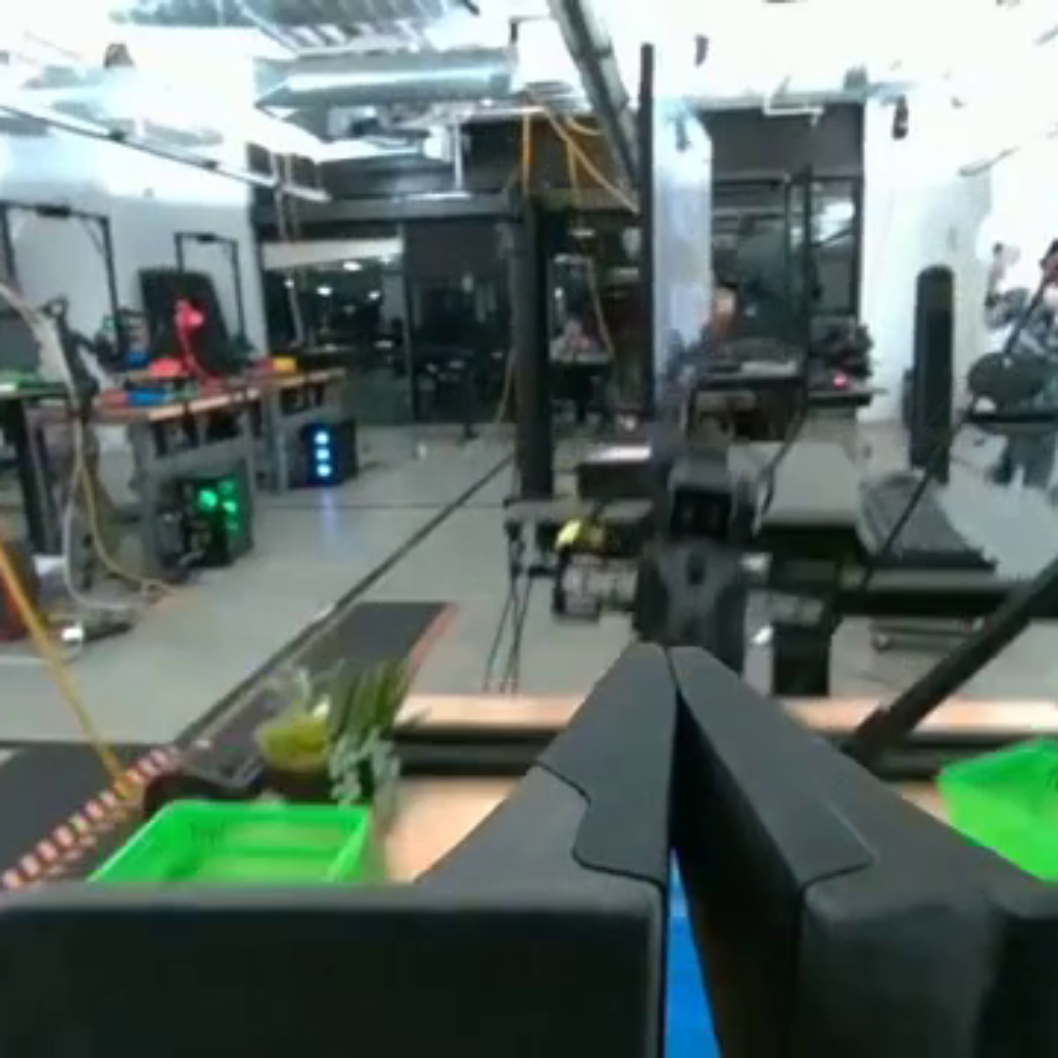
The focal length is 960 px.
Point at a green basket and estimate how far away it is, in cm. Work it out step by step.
Position in the image: (210, 841)
Edges: (130, 843), (368, 843)
Apparent size = 368 - 130 = 238 px
Physical size ≈ 15.7 cm
Depth = focal length * physical size / apparent size = 960 * 15.7 / 238 = 63.3 cm
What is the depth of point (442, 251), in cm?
517.7
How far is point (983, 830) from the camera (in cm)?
65.9
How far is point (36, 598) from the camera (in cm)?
365.4
